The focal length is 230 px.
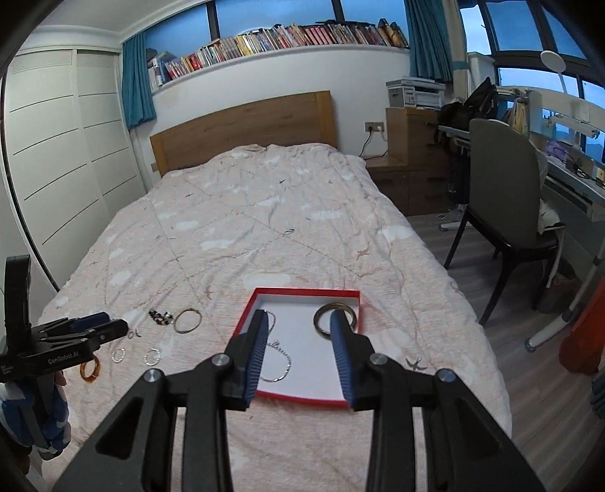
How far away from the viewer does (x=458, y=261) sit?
1.20 m

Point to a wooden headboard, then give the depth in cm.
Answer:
(242, 129), 160.6 cm

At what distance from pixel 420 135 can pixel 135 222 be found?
1878 mm

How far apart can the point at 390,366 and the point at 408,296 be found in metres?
0.38

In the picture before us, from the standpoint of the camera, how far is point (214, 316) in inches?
17.56

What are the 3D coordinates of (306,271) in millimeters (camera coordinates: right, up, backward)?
(17, -38, -517)

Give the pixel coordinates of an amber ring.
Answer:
(91, 369)

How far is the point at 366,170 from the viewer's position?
111.5cm

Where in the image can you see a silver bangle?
[178,327]

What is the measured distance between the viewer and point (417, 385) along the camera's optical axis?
6.2 cm

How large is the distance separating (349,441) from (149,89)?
244.2cm

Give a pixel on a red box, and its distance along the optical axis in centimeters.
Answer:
(306,290), 43.2 centimeters

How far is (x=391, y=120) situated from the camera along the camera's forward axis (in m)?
1.52

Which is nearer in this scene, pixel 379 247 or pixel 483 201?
pixel 379 247

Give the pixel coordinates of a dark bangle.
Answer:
(316, 319)

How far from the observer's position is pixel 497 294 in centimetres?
68.6

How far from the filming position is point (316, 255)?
570 mm

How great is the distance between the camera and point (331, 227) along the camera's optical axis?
678 millimetres

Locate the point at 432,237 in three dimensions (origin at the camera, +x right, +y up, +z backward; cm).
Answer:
(93.9, 12.5, -144.6)

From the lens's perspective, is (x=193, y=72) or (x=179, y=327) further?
(x=193, y=72)

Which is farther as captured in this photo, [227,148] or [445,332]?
[227,148]

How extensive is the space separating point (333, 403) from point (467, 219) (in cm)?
104.5

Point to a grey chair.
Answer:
[503,182]
